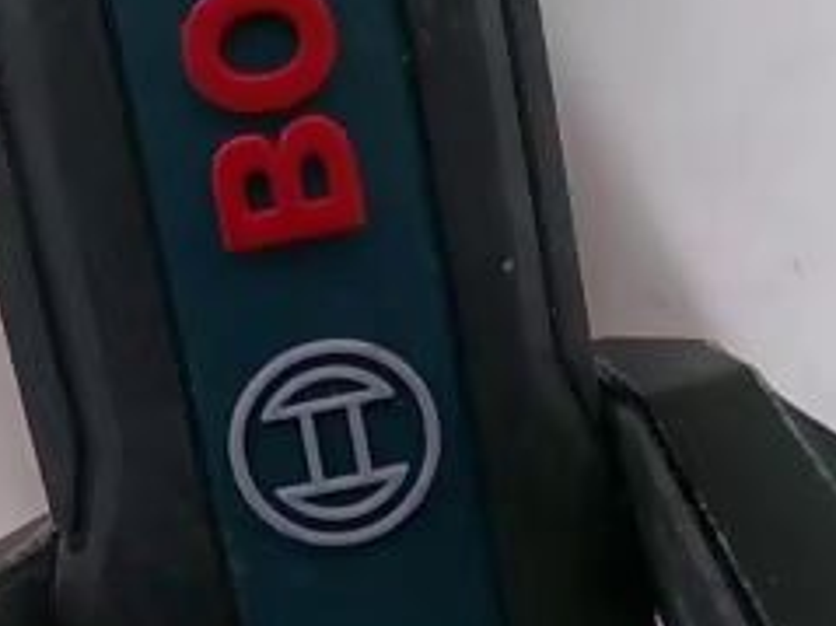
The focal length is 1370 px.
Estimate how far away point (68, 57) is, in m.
0.07
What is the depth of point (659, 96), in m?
0.10
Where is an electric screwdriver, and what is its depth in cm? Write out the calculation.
Position in the image: (288, 281)
Edges: (12, 339), (571, 228)
Apparent size = √((571 − 12)² + (339 − 228)²) = 570 px
True size ≈ 3.2 cm
Distance = focal length × true size ÷ apparent size = 1370 × 3.2 ÷ 570 = 7.7 cm
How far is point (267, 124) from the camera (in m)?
0.07
